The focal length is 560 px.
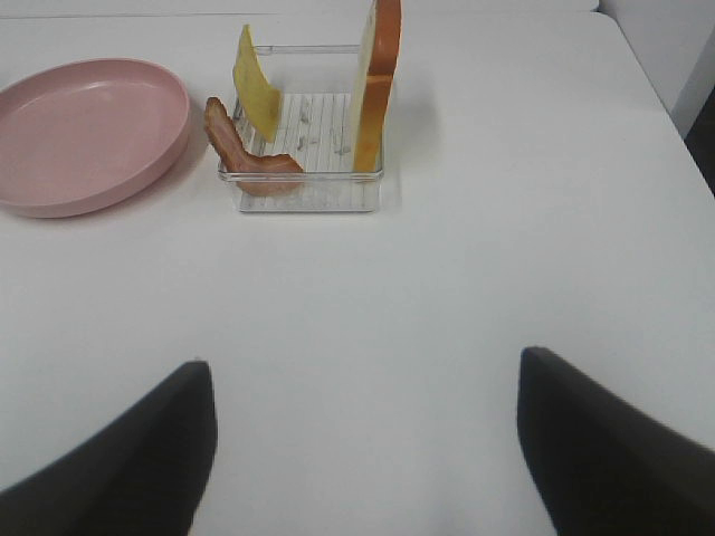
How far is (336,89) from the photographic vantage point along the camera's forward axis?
0.579 meters

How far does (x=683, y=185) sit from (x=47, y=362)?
0.517 m

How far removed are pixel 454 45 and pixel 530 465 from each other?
0.586 m

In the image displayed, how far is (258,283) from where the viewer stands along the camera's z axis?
429mm

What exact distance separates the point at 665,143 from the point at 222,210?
40.3 cm

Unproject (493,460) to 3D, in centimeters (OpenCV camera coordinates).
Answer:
(8.1, 12.8, 33.9)

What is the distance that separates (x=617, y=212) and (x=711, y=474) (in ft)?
1.412

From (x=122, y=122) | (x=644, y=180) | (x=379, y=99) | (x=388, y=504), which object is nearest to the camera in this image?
(x=388, y=504)

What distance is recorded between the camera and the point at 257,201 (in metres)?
0.470

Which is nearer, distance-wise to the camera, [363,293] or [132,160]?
[363,293]

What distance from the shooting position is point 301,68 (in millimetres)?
562

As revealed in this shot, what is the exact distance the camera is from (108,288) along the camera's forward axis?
1.410ft

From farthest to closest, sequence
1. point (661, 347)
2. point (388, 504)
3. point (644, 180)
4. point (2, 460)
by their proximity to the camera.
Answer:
1. point (644, 180)
2. point (661, 347)
3. point (2, 460)
4. point (388, 504)

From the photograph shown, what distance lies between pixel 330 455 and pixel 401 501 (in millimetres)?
50

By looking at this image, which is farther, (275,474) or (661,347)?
(661,347)

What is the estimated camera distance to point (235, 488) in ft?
1.095

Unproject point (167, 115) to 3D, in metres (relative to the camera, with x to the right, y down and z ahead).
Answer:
(-0.186, -0.128, 0.546)

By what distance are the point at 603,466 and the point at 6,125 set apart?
60.6 centimetres

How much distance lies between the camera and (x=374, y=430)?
0.353 metres

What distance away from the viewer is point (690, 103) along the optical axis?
1.751 feet

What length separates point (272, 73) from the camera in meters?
0.566

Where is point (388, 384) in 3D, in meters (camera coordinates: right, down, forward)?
(0.020, 0.091, 0.372)

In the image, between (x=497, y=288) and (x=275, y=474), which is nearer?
(x=275, y=474)
